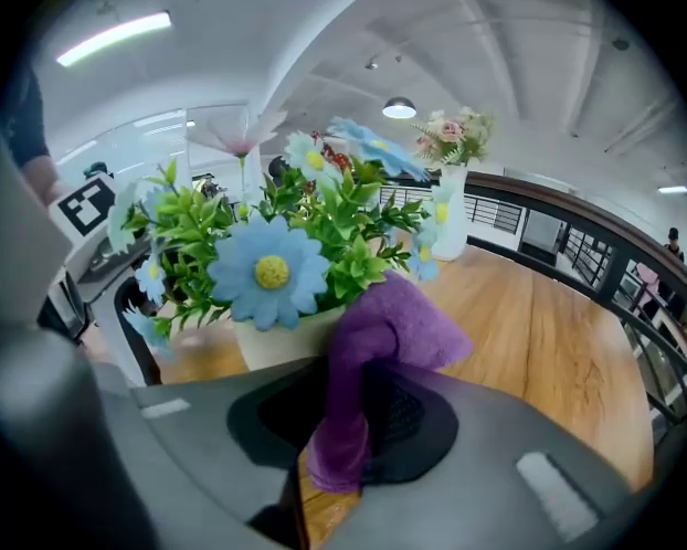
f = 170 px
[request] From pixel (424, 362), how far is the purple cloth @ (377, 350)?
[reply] 3.4 centimetres.
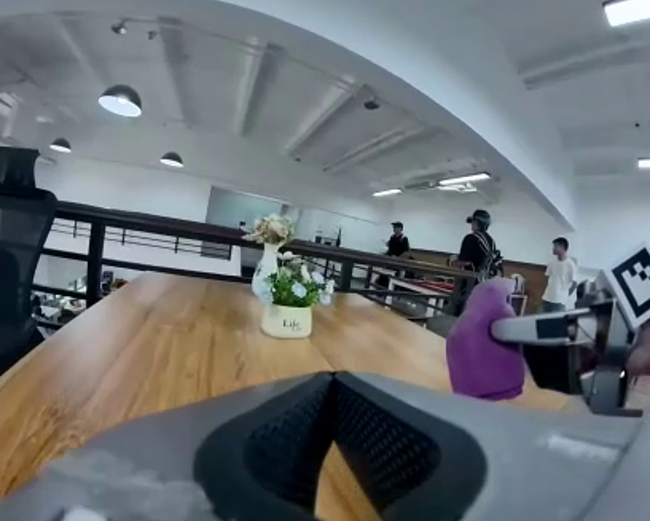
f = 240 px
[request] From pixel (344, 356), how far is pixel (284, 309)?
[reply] 17.4 centimetres.
